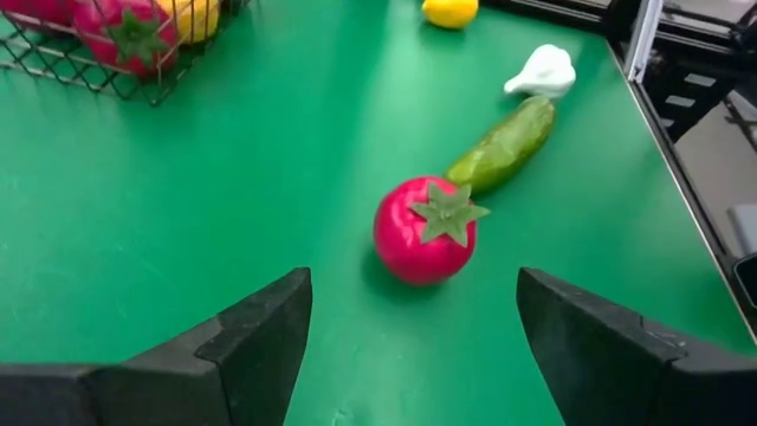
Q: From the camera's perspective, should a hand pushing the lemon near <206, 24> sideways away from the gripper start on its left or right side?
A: Right.
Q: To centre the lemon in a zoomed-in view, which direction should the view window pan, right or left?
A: Left.
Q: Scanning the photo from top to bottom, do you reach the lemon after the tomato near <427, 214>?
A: No.
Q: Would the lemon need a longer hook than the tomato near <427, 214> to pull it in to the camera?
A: Yes.
